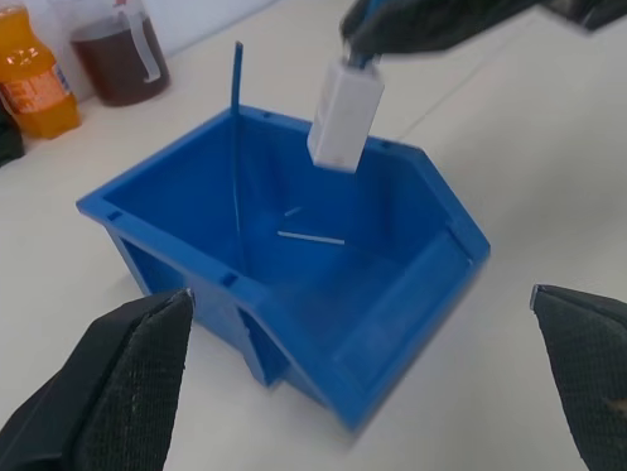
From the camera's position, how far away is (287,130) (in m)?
0.283

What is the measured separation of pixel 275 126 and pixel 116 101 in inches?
14.39

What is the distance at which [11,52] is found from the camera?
0.493 m

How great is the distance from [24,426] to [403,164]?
206 mm

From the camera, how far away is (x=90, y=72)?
566 mm

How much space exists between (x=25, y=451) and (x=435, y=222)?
0.697 ft

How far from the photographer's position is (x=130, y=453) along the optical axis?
69 mm

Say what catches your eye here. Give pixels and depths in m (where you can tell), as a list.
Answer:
- white coupler (343, 111): 0.192 m
- thin dark-blue wire (235, 106)

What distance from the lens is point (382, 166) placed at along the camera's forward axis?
0.826 ft

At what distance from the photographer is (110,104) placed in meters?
0.584

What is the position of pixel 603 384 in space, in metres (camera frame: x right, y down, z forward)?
(0.046, 0.023, 0.076)

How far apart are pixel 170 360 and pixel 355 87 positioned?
12.6 cm

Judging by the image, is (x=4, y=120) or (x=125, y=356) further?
(x=4, y=120)

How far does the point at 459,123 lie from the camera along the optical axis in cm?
40.2

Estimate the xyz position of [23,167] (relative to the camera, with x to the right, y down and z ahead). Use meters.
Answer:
(-0.292, -0.069, 0.507)

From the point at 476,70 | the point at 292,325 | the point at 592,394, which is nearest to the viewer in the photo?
the point at 592,394

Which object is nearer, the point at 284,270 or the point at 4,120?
the point at 284,270

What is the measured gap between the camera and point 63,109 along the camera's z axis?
54.3 cm
